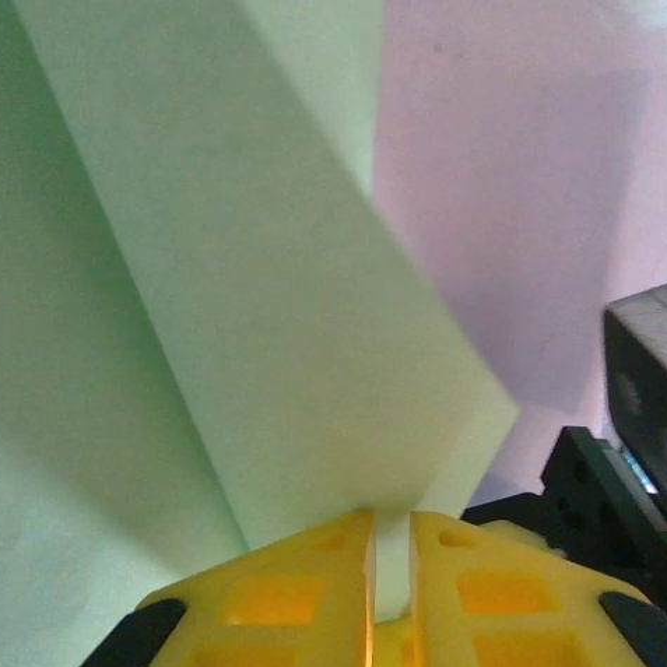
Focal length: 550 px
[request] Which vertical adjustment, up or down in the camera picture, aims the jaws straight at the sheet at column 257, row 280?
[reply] Up
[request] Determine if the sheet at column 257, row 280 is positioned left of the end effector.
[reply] Yes
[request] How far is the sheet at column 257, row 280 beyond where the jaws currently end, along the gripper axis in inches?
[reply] About 0.2 in
